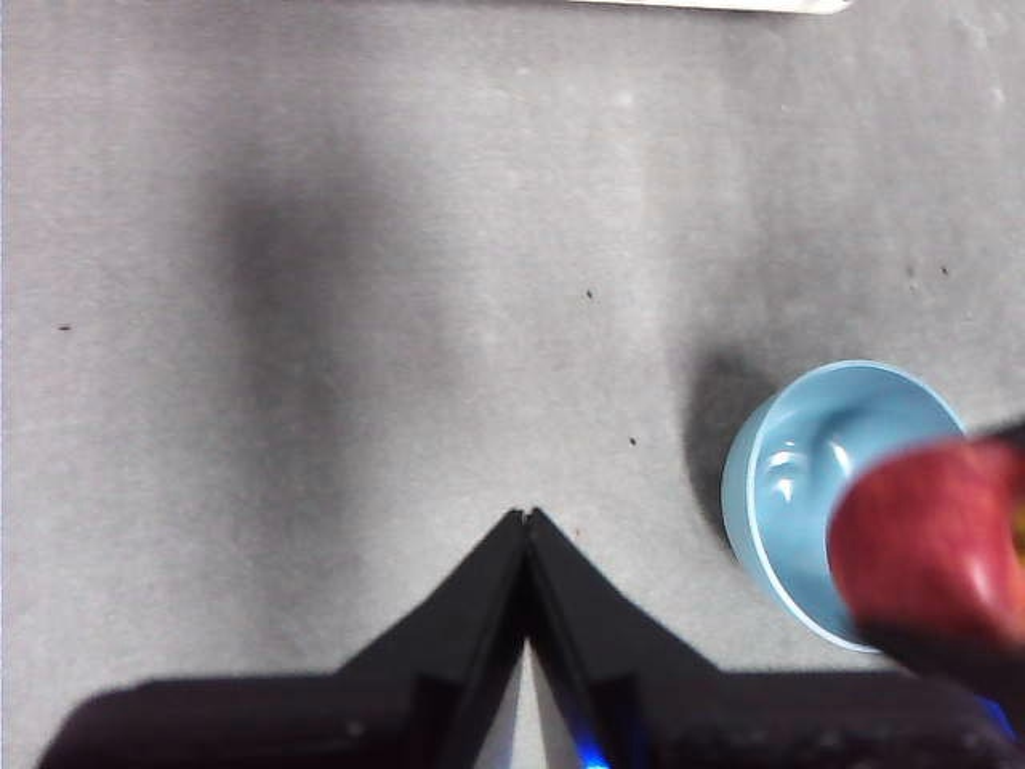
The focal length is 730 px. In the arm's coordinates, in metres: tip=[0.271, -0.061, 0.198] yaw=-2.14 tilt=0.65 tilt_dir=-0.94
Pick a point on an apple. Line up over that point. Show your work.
Apple: pixel (926, 529)
Spot straight below the gripper: (407, 564)
Gap right in the image ≈ 0.144 m
Gap up in the image ≈ 0.009 m
Image right, in the arm's axes = (cos(yaw), sin(yaw)) = (cos(-2.14), sin(-2.14)) = (-0.539, -0.842)
Image up, in the arm's axes = (-sin(yaw), cos(yaw)) = (0.842, -0.539)
Move = gap right × image right + gap up × image up = 0.144 × (-0.539, -0.842) + 0.009 × (0.842, -0.539) = (-0.070, -0.126) m
Target = tip + move = (0.271, -0.061) + (-0.070, -0.126) = (0.201, -0.187) m
Length of the move = √((-0.070)² + (-0.126)²) = 0.144 m
Lined up to begin with (within 0.02 m)? 0.144 ≥ 0.02, so no
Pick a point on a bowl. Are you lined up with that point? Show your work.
Bowl: pixel (849, 415)
Spot straight below the gripper: (407, 564)
Gap right in the image ≈ 0.206 m
Gap up in the image ≈ 0.068 m
Image right, in the arm's axes = (cos(yaw), sin(yaw)) = (cos(-2.14), sin(-2.14)) = (-0.539, -0.842)
Image up, in the arm's axes = (-sin(yaw), cos(yaw)) = (0.842, -0.539)
Move = gap right × image right + gap up × image up = 0.206 × (-0.539, -0.842) + 0.068 × (0.842, -0.539) = (-0.054, -0.210) m
Target = tip + move = (0.271, -0.061) + (-0.054, -0.210) = (0.217, -0.271) m
Length of the move = √((-0.054)² + (-0.210)²) = 0.217 m
Lined up (within 0.02 m)? 0.217 ≥ 0.02, so no
